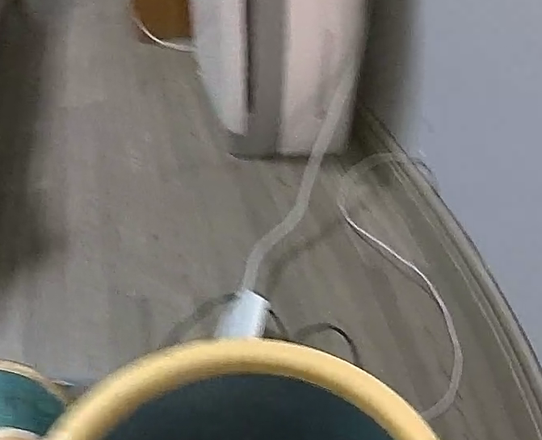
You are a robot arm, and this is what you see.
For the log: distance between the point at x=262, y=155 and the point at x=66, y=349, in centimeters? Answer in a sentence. My estimate is 52.6 cm.
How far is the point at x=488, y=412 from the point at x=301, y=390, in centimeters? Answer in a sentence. The distance is about 41.2 cm.
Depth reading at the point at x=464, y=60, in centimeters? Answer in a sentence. The camera is 66.1 cm from the point at x=464, y=60.
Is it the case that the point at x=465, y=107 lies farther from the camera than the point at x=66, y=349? Yes.
